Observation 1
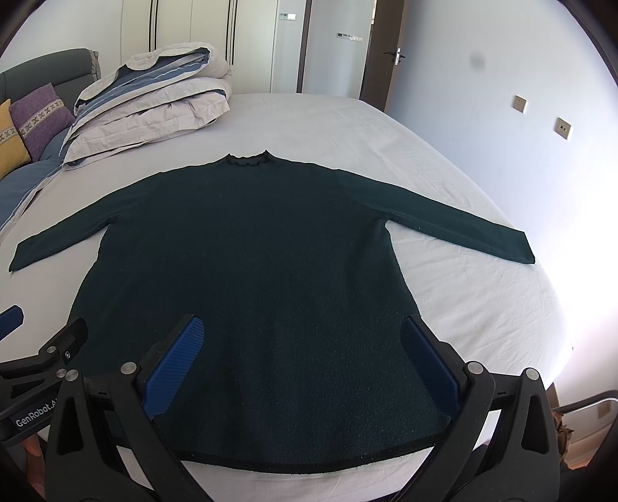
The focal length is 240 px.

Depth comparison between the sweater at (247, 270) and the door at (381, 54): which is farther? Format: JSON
{"estimate": "door"}
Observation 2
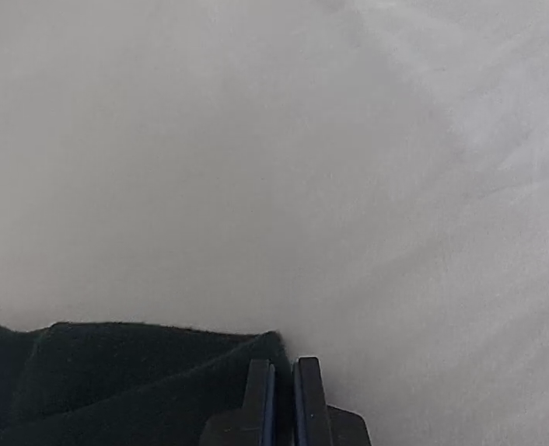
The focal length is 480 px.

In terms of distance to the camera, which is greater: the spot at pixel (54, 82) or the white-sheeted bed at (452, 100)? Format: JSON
{"estimate": "spot at pixel (54, 82)"}
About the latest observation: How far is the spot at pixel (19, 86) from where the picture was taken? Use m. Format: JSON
{"estimate_m": 0.390}
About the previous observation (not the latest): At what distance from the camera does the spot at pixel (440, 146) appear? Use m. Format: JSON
{"estimate_m": 1.652}
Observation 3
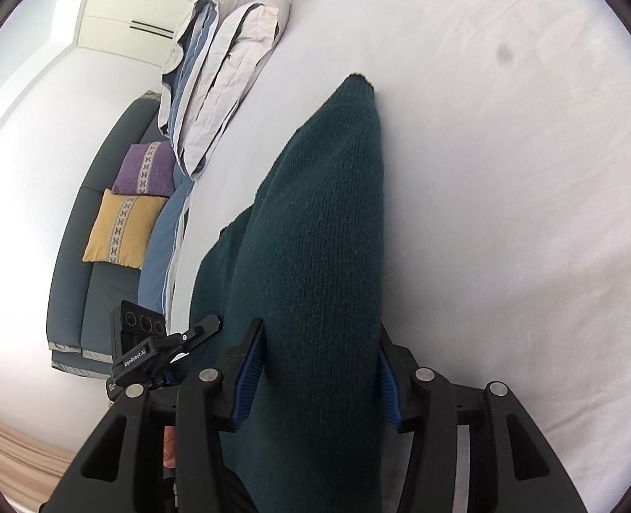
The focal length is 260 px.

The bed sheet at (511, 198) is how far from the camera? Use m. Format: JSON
{"estimate_m": 0.097}
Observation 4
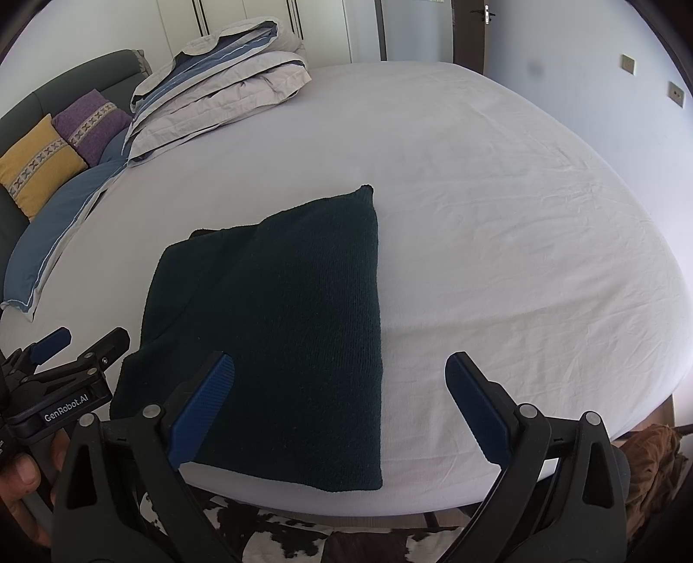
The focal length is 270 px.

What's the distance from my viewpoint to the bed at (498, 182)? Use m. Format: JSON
{"estimate_m": 0.375}
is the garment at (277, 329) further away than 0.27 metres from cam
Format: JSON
{"estimate": false}
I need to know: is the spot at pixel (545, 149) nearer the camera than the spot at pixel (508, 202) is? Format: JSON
{"estimate": false}
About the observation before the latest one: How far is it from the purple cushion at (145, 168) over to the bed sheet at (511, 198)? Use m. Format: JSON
{"estimate_m": 1.354}
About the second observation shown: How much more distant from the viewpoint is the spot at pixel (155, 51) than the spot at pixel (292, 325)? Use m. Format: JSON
{"estimate_m": 0.149}
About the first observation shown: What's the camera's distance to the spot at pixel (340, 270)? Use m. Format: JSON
{"estimate_m": 0.332}
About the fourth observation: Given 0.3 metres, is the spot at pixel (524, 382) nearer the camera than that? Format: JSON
{"estimate": true}
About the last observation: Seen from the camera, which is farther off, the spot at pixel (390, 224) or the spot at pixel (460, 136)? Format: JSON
{"estimate": "spot at pixel (460, 136)"}
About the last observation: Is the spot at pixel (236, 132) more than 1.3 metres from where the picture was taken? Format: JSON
{"estimate": false}
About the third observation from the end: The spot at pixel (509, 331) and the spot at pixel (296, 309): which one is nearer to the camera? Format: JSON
{"estimate": "spot at pixel (509, 331)"}
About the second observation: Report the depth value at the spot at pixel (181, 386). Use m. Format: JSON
{"estimate_m": 0.147}
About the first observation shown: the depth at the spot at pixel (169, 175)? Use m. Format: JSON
{"estimate_m": 0.471}
